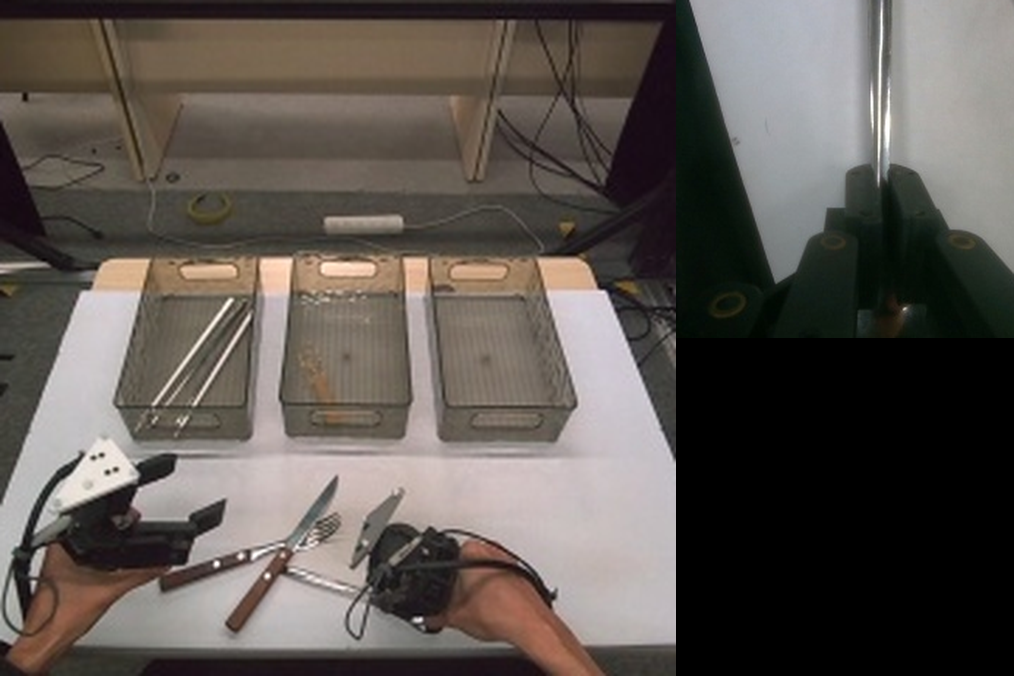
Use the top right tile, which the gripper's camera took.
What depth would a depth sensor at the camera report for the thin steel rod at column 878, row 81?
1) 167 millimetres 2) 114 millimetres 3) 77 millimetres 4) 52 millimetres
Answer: 2)
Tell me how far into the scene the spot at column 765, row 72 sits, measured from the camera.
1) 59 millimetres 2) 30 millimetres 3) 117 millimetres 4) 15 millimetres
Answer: 3)
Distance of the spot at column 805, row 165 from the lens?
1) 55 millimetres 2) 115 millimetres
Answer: 2)
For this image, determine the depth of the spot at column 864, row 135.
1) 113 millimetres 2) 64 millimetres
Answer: 1)
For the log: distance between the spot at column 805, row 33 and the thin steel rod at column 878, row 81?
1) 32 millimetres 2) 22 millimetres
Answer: 1)
